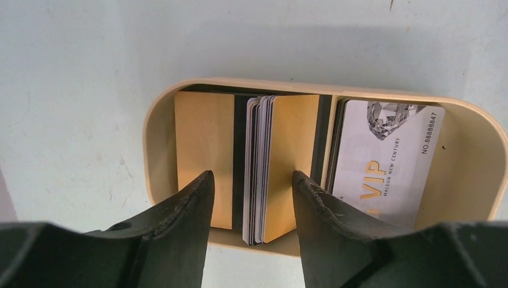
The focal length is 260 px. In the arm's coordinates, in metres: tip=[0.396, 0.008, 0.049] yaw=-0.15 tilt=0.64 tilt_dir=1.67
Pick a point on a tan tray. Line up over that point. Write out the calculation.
Tan tray: at (468, 174)
Where the gripper would land: (252, 175)
Gap right in the image: about 0.119 m
Gap up in the image: about 0.004 m
Image right, in the arm's axes = (cos(yaw), sin(yaw)) = (cos(-0.15), sin(-0.15)) = (0.989, -0.149)
Image up, in the arm's axes = (-sin(yaw), cos(yaw)) = (0.149, 0.989)
Move = gap right * image right + gap up * image up = 0.119 * (0.989, -0.149) + 0.004 * (0.149, 0.989) = (0.118, -0.014) m
New position = tip + move = (0.396, 0.008) + (0.118, -0.014) = (0.514, -0.006) m
Length of the move = sqrt(0.118^2 + (-0.014)^2) = 0.119 m
Lined up before the move (within 0.02 m)? 0.119 >= 0.02, so no
